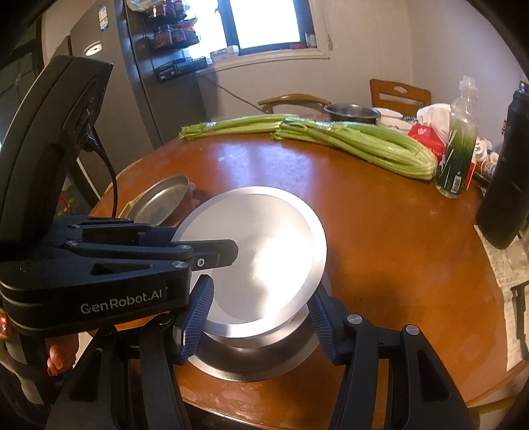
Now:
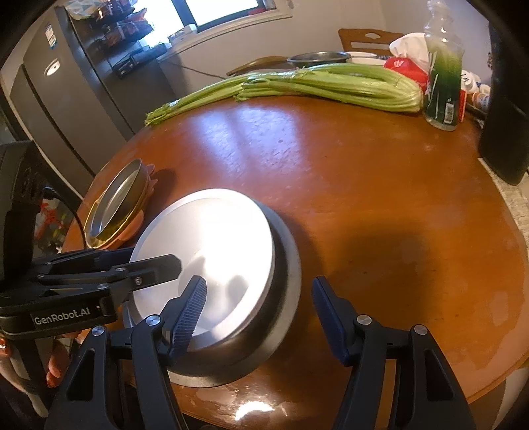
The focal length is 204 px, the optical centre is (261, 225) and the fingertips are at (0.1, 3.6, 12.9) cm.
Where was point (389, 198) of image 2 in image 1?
[393, 253]
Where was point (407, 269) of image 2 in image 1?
[400, 310]
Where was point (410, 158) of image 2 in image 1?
[416, 221]
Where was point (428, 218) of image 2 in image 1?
[421, 272]
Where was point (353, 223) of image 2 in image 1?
[355, 269]
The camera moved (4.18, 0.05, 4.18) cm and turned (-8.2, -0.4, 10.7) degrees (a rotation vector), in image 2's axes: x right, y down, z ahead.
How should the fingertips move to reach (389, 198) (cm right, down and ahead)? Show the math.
Same point in image 1: (393, 253)
Lens distortion: too large to triangulate
Depth ~ 17.0 cm
Right of the camera ~ 12.6 cm
Down from the camera ~ -2.6 cm
From the fingertips = (right, down, depth) - fingertips = (12.6, -2.6, 17.0) - (0.1, 3.6, 12.9) = (12.5, -6.2, 4.1) cm
Would the fingertips close on that exact spot? no
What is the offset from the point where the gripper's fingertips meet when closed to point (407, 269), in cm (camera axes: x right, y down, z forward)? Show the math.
Same point in image 1: (400, 310)
Lens distortion: too large to triangulate
Depth ~ 12.9 cm
Right of the camera ~ 11.6 cm
Down from the camera ~ 3.5 cm
From the fingertips = (right, down, depth) - fingertips = (11.6, 3.5, 12.9) - (0.1, 3.6, 12.9) = (11.5, -0.1, 0.0) cm
Would the fingertips close on that exact spot? no
